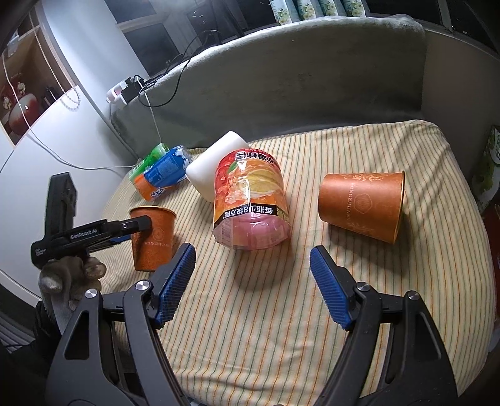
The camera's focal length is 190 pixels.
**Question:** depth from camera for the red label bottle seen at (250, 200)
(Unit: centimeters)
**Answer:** It's about 17.4 cm away.

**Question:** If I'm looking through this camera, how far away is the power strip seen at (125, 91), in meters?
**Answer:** Maybe 0.398 m.

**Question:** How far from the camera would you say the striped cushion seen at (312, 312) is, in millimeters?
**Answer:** Around 155 mm.

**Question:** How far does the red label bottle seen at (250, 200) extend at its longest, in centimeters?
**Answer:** Looks like 11.6 cm.

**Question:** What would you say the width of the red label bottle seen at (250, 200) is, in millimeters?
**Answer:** About 75 mm.

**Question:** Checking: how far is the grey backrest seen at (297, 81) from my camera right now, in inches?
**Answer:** 12.2 in from the camera.

